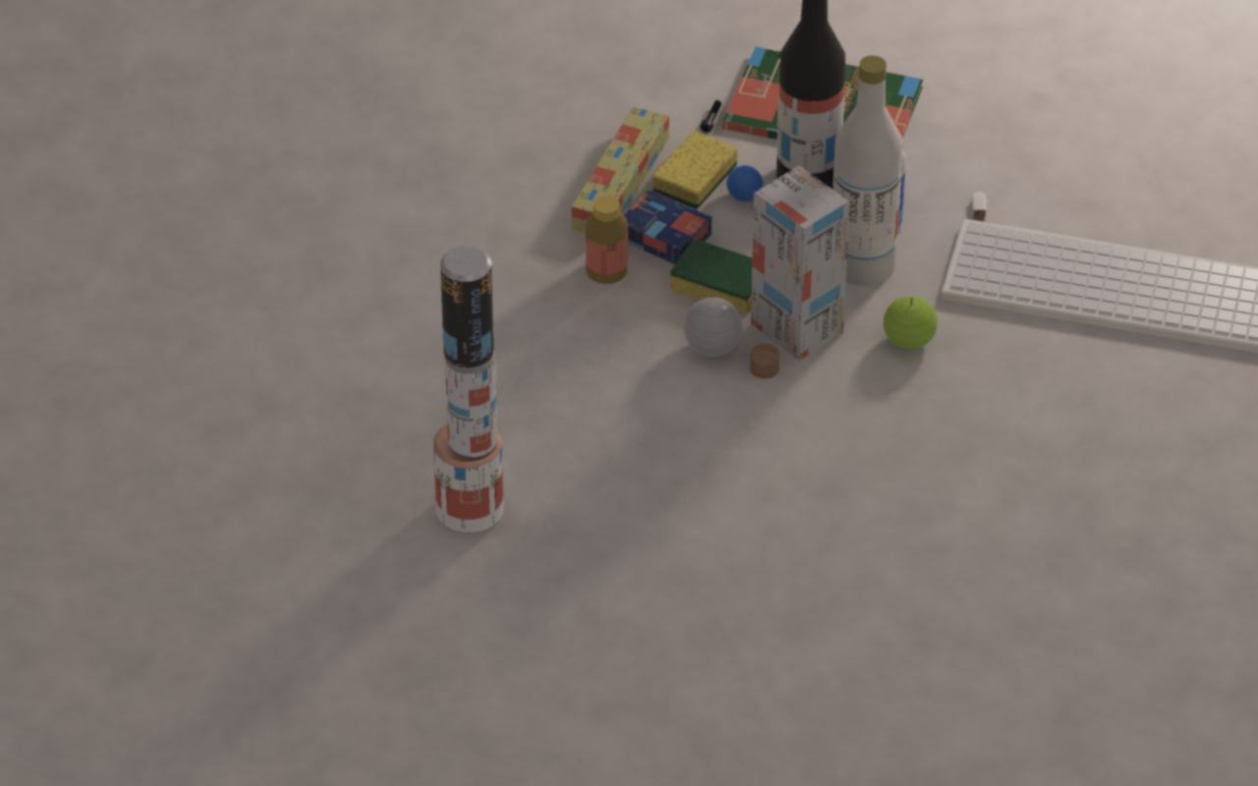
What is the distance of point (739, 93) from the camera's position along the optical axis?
5488 millimetres

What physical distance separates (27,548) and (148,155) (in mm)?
647

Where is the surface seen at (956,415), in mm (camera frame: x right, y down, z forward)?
(365, 25, 5116)

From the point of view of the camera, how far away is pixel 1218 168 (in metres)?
5.411

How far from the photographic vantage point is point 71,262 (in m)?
5.293

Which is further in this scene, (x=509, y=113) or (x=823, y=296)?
(x=509, y=113)

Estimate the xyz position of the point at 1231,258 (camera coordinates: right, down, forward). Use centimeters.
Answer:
(69.6, -15.5, 529.9)

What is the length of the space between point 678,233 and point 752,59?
13.41 inches

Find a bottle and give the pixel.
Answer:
[606,242]

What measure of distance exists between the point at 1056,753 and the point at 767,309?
68.9cm

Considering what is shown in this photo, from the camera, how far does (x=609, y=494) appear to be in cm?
502.7

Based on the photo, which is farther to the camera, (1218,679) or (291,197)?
(291,197)

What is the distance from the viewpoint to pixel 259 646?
486.6cm

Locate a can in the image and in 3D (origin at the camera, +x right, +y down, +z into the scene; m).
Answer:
(472, 409), at (-0.166, 0.017, 4.856)

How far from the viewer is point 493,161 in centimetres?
541.9

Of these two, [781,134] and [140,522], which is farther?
[781,134]

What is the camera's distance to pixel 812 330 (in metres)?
5.161

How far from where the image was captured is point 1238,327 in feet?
17.035

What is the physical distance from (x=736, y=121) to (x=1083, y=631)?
0.885 m
